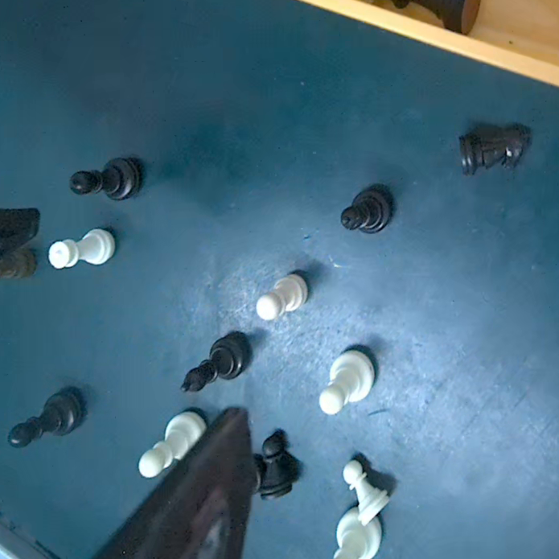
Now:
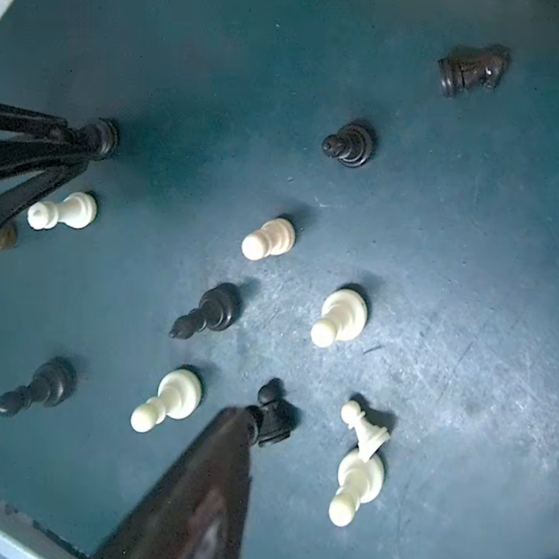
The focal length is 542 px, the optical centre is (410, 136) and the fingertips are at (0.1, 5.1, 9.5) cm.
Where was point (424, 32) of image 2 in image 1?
[446, 105]
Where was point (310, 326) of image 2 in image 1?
[318, 385]
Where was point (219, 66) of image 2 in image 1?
[242, 119]
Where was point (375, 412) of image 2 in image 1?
[376, 473]
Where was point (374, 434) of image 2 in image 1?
[374, 498]
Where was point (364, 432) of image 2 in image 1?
[365, 494]
